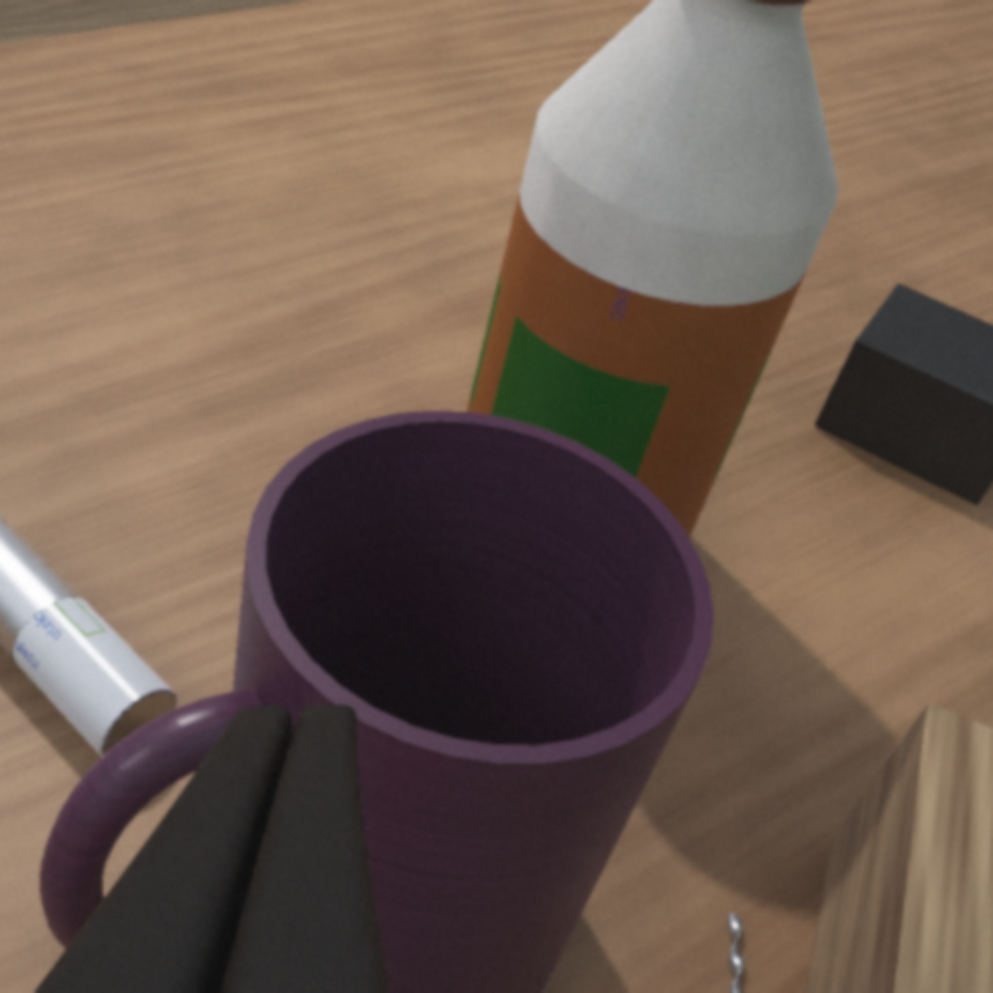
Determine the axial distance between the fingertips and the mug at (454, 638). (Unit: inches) about 5.5in
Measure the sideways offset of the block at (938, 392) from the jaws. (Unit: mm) right 176mm
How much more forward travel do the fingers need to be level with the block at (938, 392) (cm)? about 26.4cm
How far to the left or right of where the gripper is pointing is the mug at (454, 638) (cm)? right 2.3cm
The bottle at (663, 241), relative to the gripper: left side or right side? right
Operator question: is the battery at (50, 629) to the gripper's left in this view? yep
